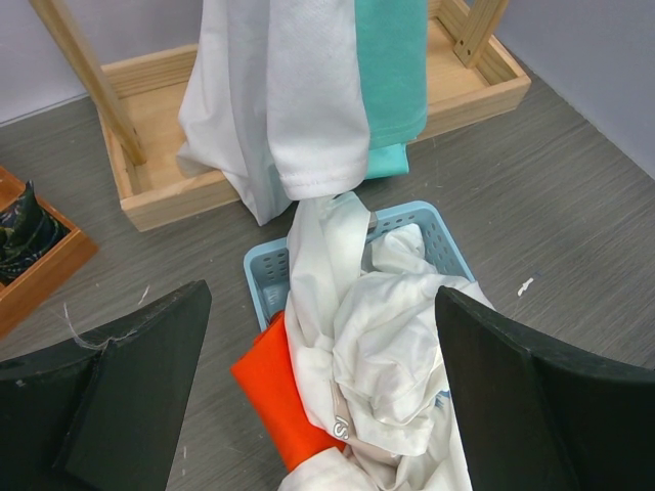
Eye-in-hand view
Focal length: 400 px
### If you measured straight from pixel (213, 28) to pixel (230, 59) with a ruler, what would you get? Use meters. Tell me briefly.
It comes to 0.197 m.

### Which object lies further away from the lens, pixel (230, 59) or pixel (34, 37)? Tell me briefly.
It's pixel (34, 37).

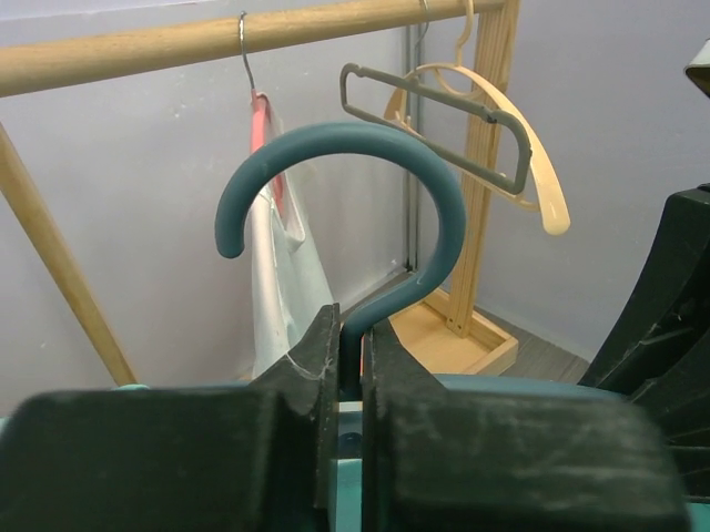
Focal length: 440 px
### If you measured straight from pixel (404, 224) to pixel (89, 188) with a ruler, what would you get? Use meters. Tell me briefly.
It comes to 0.650 m.

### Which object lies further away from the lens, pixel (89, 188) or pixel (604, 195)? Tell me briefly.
It's pixel (604, 195).

